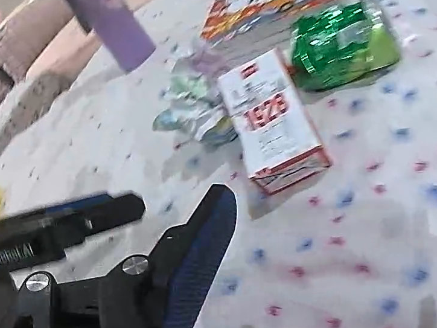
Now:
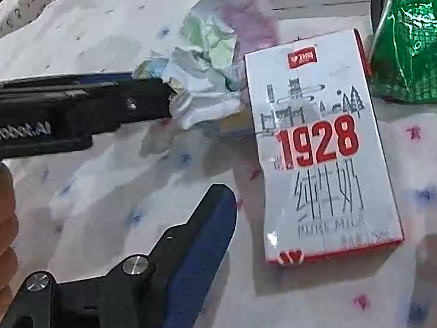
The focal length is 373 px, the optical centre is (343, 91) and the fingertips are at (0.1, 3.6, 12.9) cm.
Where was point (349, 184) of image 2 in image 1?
[286, 127]
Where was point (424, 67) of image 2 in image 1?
[326, 63]
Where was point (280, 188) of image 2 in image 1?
[250, 141]
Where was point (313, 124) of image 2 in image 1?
[262, 103]
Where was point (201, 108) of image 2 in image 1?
[202, 125]
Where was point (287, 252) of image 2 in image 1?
[260, 170]
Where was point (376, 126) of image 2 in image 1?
[298, 96]
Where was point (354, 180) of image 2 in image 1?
[288, 125]
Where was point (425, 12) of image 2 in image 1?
[324, 31]
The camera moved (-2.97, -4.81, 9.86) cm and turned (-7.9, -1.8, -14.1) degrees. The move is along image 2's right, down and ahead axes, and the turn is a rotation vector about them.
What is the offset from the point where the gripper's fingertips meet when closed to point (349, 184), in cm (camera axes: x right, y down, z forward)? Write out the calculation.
Match in image 1: (286, 127)
Lens distortion: small
Corrected for the turn = (286, 127) rotated by (7.9, 1.8, 14.1) degrees = (297, 62)
Shift in y = 62 - 184 = -122 px
Pixels from centre = 62 - 91 = -29 px
Depth = (focal length * move down - pixels from centre * move ahead) / shift = (373 * (-4.81) - (-29) * 9.86) / (-122) = (-1794.13 - (-285.94)) / (-122) = -1508.19 / (-122) = 12.4 cm
Right of the camera = (x - centre x) * depth / focal length = (349 - 343) * 12.4 / 373 = 0.2 cm
Down from the camera = (y - centre y) * depth / focal length = (184 - 91) * 12.4 / 373 = 3.1 cm
Offset = (right, down, depth) - fingertips = (0.2, 3.1, 12.4) - (0.1, 3.6, 12.9) = (0.1, -0.5, -0.5) cm
Is that point where the fingertips would close? yes
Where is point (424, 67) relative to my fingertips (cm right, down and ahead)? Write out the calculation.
Match in image 1: (326, 63)
Lens distortion: small
Corrected for the turn = (326, 63) rotated by (7.9, 1.8, 14.1) degrees = (351, 9)
Shift in x = 351 - 424 = -73 px
Pixels from centre = 351 - 343 = 8 px
Depth = (focal length * move right - pixels from centre * move ahead) / shift = (373 * (-2.97) - 8 * 9.86) / (-73) = (-1107.81 - 78.88) / (-73) = -1186.69 / (-73) = 16.3 cm
Right of the camera = (x - centre x) * depth / focal length = (424 - 343) * 16.3 / 373 = 3.5 cm
Down from the camera = (y - centre y) * depth / focal length = (67 - 91) * 16.3 / 373 = -1.0 cm
Offset = (right, down, depth) - fingertips = (3.5, -1.0, 16.3) - (0.1, 3.6, 12.9) = (3.4, -4.6, 3.4) cm
Is that point where the fingertips would close? no
